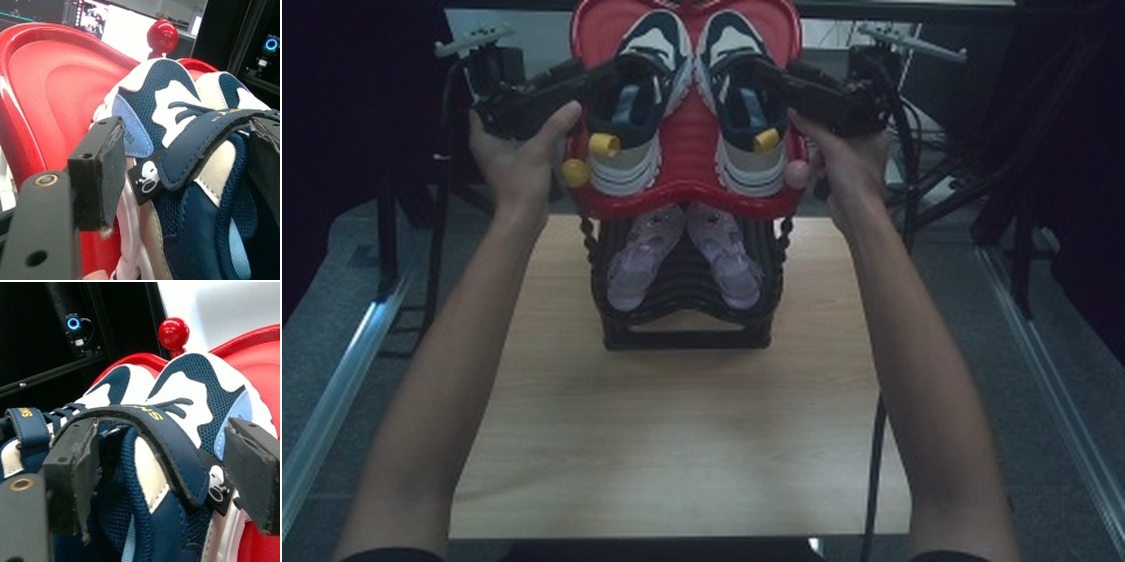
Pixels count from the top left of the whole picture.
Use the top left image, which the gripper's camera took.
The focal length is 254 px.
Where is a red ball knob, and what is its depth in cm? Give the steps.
Pixel: (161, 35)
Endpoints: (147, 40), (178, 35)
Size in pixels = √((178 − 147)² + (40 − 35)²) = 31 px
True size ≈ 3.2 cm
Depth = focal length × true size ÷ size in pixels = 254 × 3.2 ÷ 31 = 26.2 cm
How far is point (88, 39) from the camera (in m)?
0.225
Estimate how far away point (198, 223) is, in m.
0.106
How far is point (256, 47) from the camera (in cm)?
133.0
